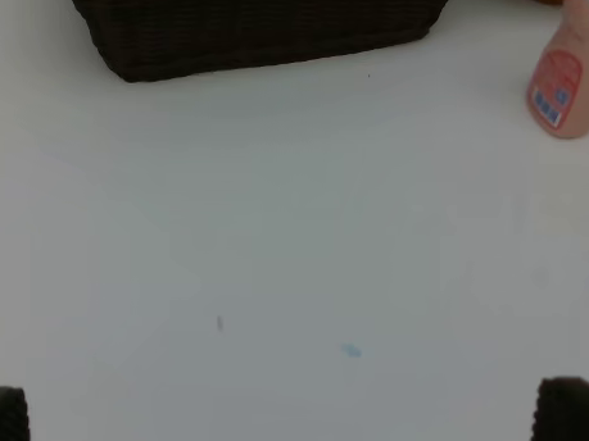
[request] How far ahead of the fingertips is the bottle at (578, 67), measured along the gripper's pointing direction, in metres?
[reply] About 0.383 metres.
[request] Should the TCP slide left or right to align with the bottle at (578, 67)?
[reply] Right.
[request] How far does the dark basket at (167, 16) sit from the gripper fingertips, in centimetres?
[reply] About 40.3 centimetres.
